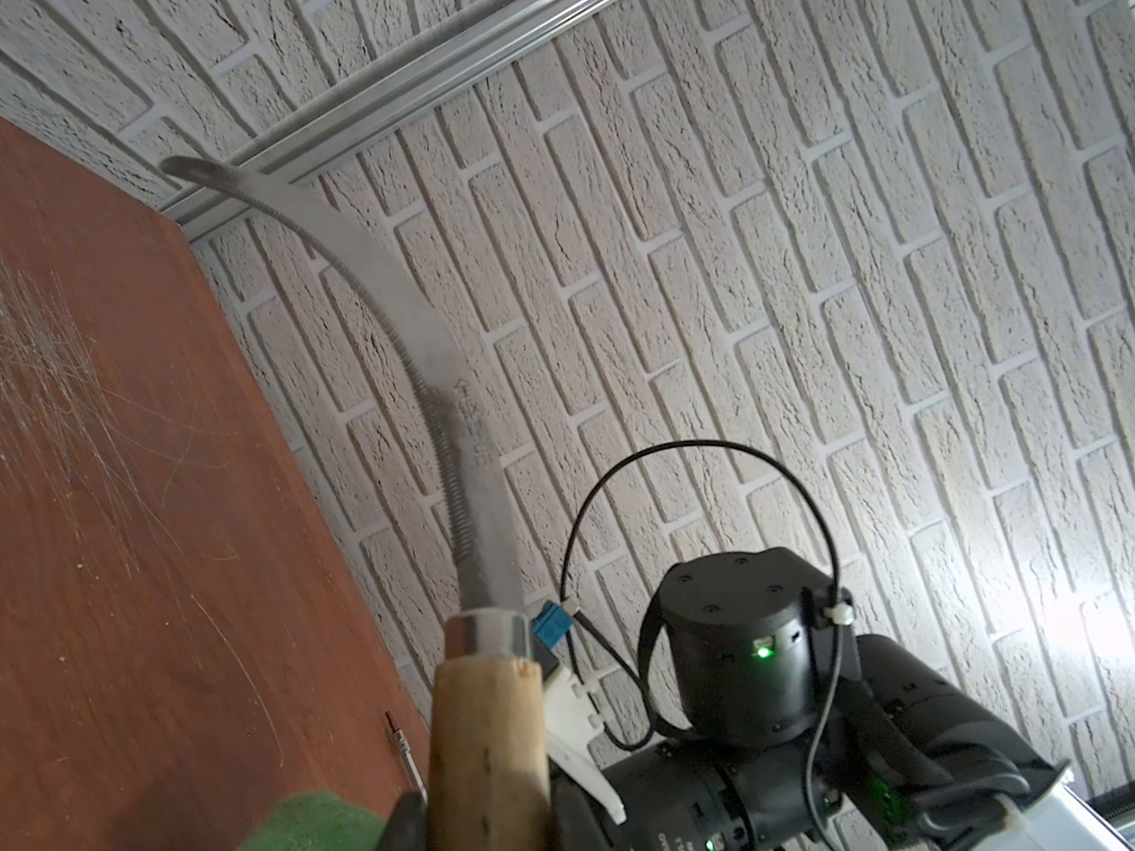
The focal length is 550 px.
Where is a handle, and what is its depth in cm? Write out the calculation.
Pixel: (485, 746)
Endpoints: (428, 811), (548, 813)
Apparent span = √((548 - 428)² + (813 - 811)²) = 120 px
Real span ≈ 1.7 cm
Depth = focal length × real span / apparent span = 550 × 1.7 / 120 = 7.8 cm
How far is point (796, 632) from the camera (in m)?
0.221
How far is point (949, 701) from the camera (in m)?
0.252
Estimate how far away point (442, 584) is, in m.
0.628
